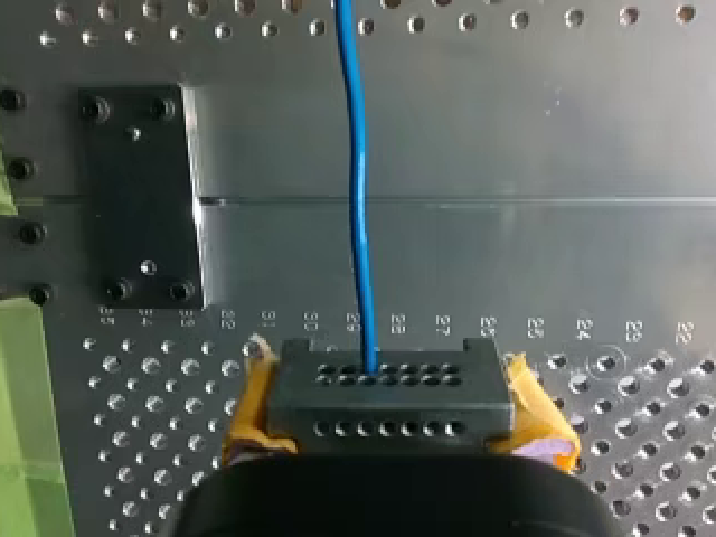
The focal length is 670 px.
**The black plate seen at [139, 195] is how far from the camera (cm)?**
30.4

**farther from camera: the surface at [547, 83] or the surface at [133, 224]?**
surface at [133, 224]

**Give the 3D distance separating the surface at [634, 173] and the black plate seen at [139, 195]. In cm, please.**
21.0

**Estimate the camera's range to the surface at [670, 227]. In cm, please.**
26.8

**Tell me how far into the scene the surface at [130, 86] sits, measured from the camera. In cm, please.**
29.5

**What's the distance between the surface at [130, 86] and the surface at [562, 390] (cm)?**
22.9

